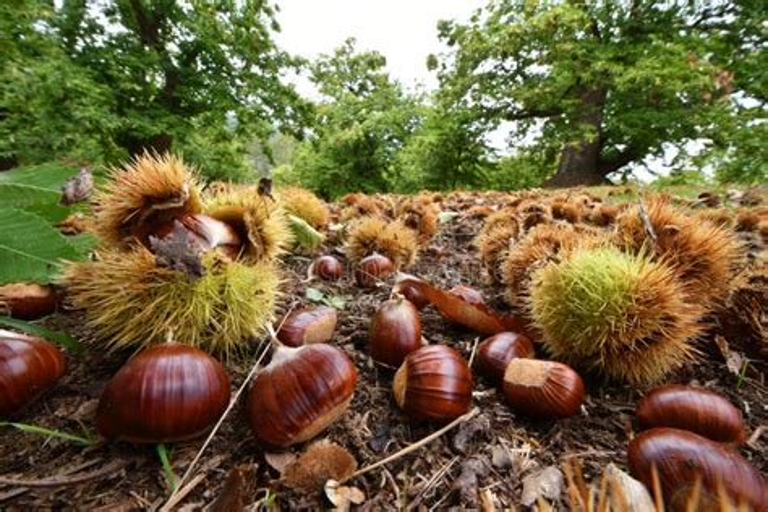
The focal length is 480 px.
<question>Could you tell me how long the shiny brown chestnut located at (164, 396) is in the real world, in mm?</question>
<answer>Around 35 mm.</answer>
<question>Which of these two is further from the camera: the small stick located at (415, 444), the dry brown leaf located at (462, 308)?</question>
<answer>The dry brown leaf.</answer>
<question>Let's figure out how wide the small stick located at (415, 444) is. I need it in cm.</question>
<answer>Around 0.2 cm.</answer>
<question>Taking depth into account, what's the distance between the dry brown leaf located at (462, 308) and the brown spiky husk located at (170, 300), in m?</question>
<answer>Around 0.107 m.</answer>
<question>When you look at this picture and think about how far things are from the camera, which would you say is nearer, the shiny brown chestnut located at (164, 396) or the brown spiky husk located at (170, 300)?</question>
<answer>The shiny brown chestnut.</answer>
